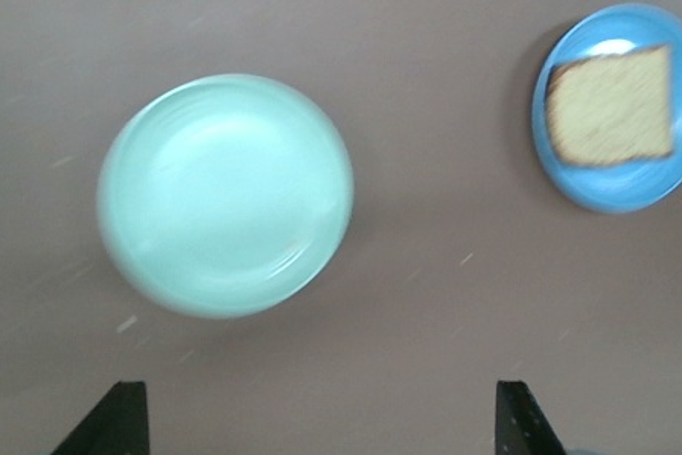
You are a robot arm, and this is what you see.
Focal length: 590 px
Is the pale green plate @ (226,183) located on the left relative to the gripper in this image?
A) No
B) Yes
B)
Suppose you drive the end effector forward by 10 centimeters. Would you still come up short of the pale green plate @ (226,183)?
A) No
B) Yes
B)
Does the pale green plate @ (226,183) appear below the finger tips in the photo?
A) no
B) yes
A)
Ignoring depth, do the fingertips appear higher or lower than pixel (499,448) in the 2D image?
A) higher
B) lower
A)
